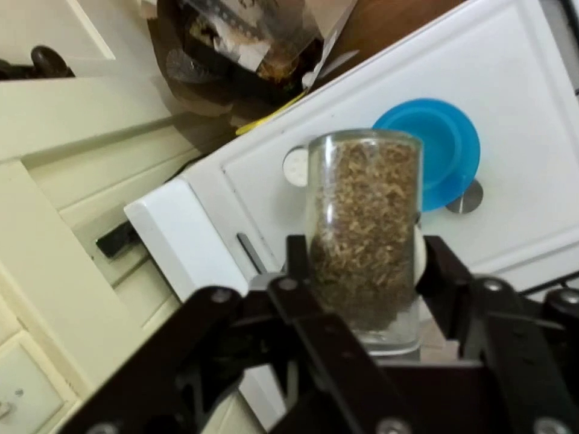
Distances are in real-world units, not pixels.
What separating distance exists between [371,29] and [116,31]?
614 mm

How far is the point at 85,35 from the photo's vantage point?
0.946 metres

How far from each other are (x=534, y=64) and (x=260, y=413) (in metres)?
0.540

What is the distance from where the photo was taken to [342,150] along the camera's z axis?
0.158 metres

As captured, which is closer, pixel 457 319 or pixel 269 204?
pixel 457 319

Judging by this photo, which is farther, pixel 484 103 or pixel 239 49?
pixel 239 49

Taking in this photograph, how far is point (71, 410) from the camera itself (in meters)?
0.403

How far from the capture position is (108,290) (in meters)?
0.488

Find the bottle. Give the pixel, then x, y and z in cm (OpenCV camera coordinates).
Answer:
[367, 211], at (2.7, -0.2, 15.5)

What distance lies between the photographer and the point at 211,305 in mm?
113

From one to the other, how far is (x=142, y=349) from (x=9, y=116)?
487 millimetres

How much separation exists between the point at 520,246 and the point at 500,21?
25.3cm

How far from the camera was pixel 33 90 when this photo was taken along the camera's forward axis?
529mm

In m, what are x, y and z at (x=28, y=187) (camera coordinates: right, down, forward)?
(-0.273, -0.031, 0.456)

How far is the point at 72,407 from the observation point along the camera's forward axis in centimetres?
40.6

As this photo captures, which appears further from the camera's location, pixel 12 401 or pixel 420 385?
pixel 12 401

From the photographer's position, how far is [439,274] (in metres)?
0.145

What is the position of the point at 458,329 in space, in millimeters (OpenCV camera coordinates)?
(51, 34, 134)
